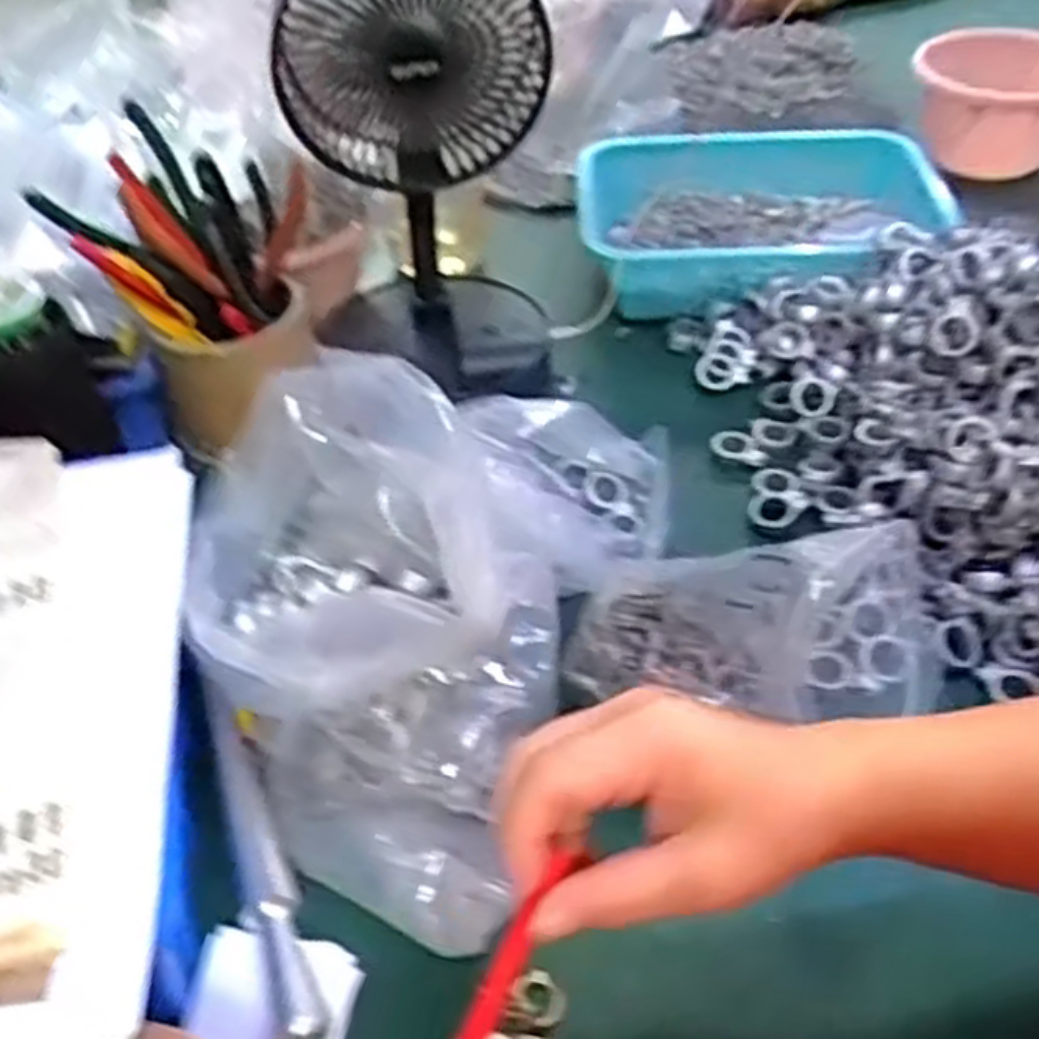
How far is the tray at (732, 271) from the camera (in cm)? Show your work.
Endpoints: (579, 234), (961, 211)
Actual size ≈ 26.1 cm
Apparent size = √((961 - 579)² + (234 - 211)²) = 383 px
Focal length ≈ 1110 px
Distance = focal length × actual size / apparent size = 1110 × 26.1 / 383 = 75.6 cm
